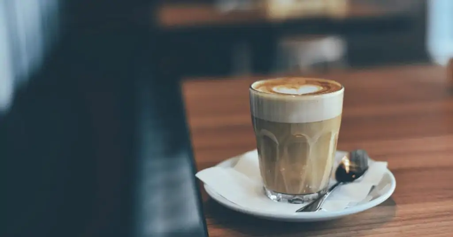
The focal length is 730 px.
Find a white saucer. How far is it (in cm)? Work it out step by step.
Pixel: (305, 215)
Edges: (207, 192), (385, 200)
Size in pixels = √((385 − 207)² + (200 − 192)²) = 178 px
Physical size ≈ 13.5 cm
Depth = focal length × physical size ÷ size in pixels = 730 × 13.5 ÷ 178 = 55.4 cm
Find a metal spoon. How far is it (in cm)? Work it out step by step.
Pixel: (343, 176)
Edges: (296, 211), (366, 153)
Size in pixels = √((366 − 296)² + (211 − 153)²) = 91 px
Physical size ≈ 7.9 cm
Depth = focal length × physical size ÷ size in pixels = 730 × 7.9 ÷ 91 = 63.4 cm
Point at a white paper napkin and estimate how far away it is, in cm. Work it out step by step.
Pixel: (256, 198)
Edges: (196, 175), (386, 187)
Size in pixels = √((386 − 196)² + (187 − 175)²) = 190 px
Physical size ≈ 15.8 cm
Depth = focal length × physical size ÷ size in pixels = 730 × 15.8 ÷ 190 = 60.7 cm
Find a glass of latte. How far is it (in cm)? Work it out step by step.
Pixel: (296, 134)
Edges: (295, 202), (297, 77)
Size in pixels = √((297 − 295)² + (202 − 77)²) = 125 px
Physical size ≈ 10.3 cm
Depth = focal length × physical size ÷ size in pixels = 730 × 10.3 ÷ 125 = 60.2 cm
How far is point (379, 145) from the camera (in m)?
0.732
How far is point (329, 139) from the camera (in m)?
0.608
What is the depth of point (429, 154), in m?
0.696
